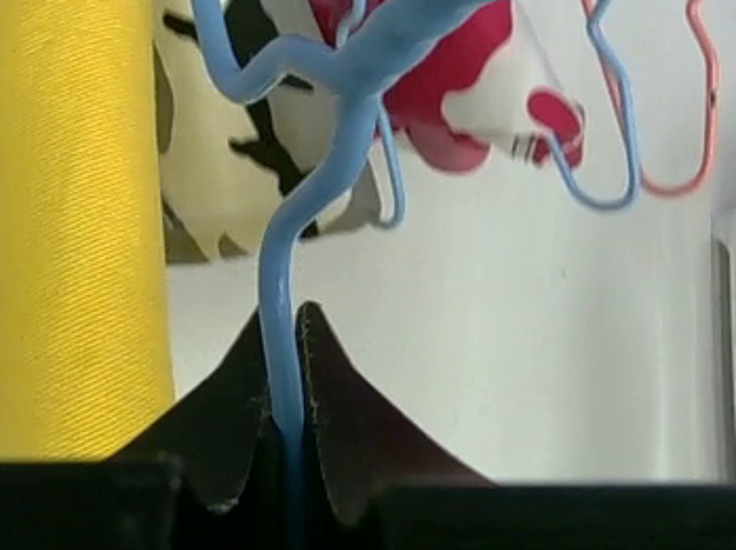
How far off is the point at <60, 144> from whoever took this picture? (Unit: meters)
~0.198 metres
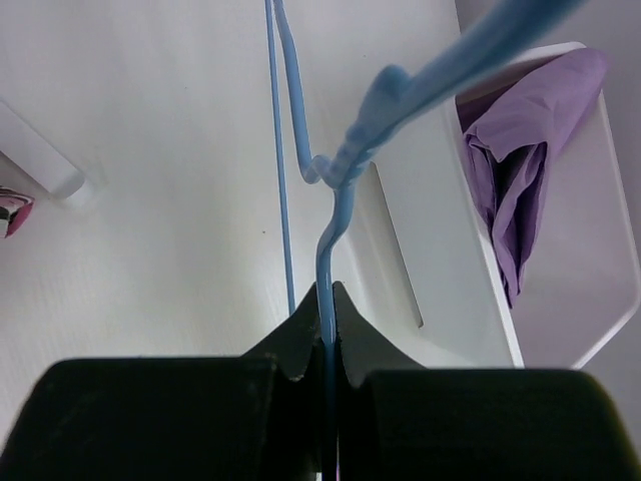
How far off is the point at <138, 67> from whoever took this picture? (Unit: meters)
~0.374 metres
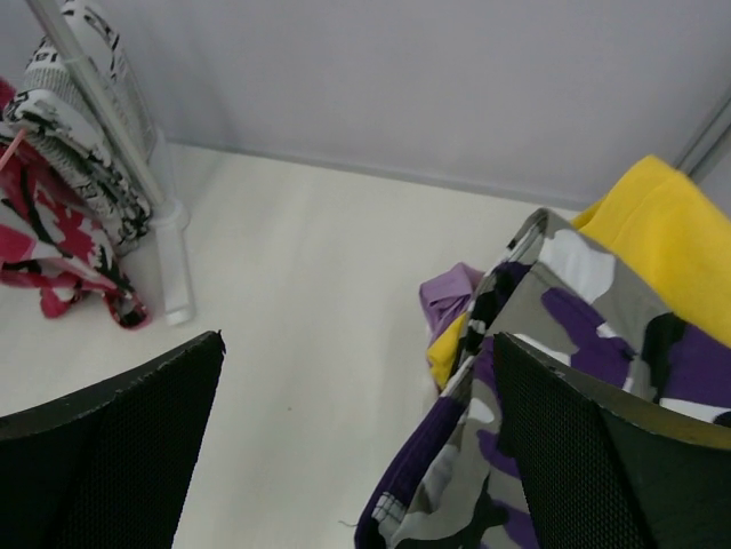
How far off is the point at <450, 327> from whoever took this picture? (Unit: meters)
~0.322 metres
